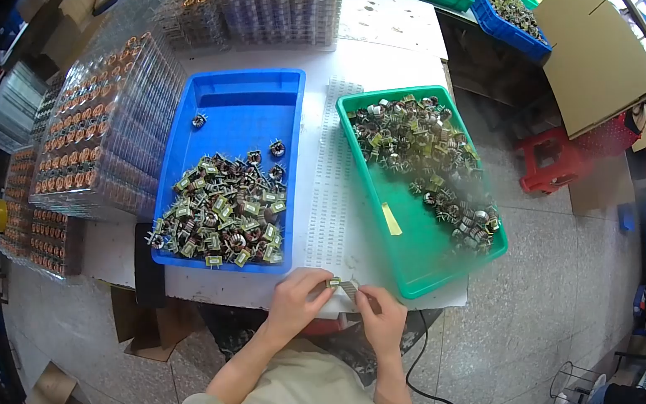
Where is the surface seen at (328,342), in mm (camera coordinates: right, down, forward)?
(7, 338, 556)

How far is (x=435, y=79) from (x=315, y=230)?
472mm

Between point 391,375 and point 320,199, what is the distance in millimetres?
333

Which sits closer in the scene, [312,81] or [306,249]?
[306,249]

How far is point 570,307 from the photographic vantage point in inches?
44.97

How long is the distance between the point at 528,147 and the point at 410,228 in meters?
1.699

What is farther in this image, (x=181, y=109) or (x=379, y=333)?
(x=181, y=109)

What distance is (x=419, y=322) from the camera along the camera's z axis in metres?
0.566

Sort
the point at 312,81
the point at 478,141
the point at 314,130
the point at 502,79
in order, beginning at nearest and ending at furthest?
the point at 314,130 < the point at 312,81 < the point at 502,79 < the point at 478,141

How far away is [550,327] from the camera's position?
3.630 feet

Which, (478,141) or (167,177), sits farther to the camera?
(478,141)

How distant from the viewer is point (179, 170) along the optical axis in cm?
43.5

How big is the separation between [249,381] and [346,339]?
304 millimetres

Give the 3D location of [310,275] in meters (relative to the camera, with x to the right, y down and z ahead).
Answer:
(-0.020, 0.110, 0.379)

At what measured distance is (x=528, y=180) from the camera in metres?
1.334

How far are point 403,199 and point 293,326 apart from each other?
298mm

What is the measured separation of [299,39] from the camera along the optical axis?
0.509 metres

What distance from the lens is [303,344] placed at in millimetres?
507

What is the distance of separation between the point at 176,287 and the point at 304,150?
0.357m

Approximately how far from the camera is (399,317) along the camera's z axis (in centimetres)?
35.7

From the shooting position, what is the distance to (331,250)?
1.444 ft

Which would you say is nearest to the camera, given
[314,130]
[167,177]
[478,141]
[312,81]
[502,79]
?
[167,177]

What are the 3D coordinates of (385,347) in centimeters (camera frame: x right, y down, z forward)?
(9.6, 23.0, 35.2)
